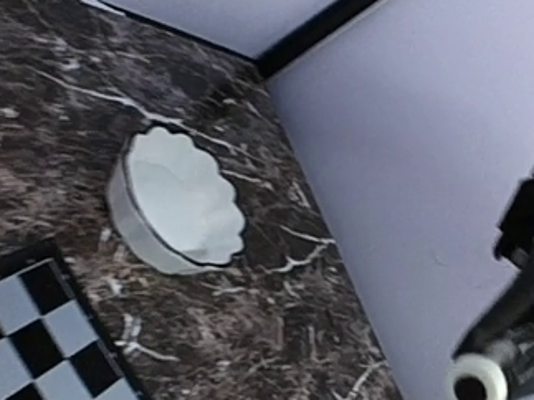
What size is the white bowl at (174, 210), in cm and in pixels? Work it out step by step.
Real size ≈ 12.8 cm
Edges: (130, 142), (214, 267)
Size in the image = √((214 − 130)² + (267 − 142)²) = 151 px
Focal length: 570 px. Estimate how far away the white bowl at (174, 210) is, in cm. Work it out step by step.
Distance from the camera = focal length × real size / size in the image = 570 × 12.8 / 151 = 48.3 cm
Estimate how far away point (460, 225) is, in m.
0.755
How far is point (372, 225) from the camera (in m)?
0.820
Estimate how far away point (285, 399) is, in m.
0.520
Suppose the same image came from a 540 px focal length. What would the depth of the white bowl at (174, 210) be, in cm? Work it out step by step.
Distance from the camera = focal length × real size / size in the image = 540 × 12.8 / 151 = 45.8 cm
